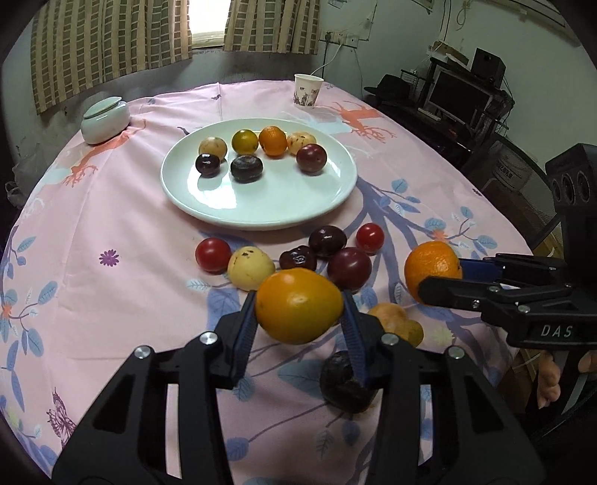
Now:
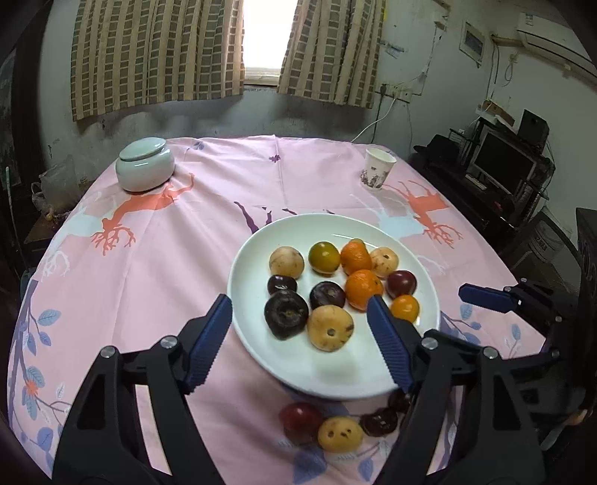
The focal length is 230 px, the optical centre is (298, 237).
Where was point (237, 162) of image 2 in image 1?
[183, 104]
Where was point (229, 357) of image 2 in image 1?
[161, 220]
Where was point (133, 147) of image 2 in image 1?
[94, 107]
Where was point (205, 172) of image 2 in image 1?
[156, 116]
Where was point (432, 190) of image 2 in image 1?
[367, 107]
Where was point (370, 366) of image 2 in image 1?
[286, 215]
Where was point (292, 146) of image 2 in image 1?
[234, 88]
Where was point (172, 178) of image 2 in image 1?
[128, 127]
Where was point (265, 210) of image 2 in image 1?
hidden
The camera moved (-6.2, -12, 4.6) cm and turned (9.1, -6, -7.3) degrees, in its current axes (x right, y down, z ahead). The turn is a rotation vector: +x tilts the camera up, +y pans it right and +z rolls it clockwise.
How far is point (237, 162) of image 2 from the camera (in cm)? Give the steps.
Same point in image 1: (183, 104)
Lens distortion: too large to triangulate
Estimated depth ~ 50.1 cm
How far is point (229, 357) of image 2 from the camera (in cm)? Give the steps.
Same point in image 1: (161, 220)
Lens distortion: too large to triangulate
Estimated depth ~ 20.0 cm
